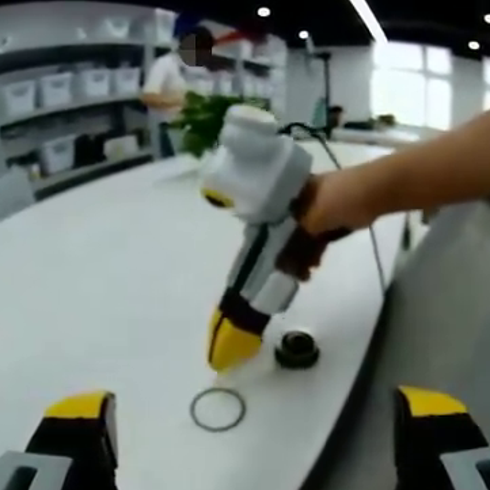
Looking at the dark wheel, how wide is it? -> 3.8 cm
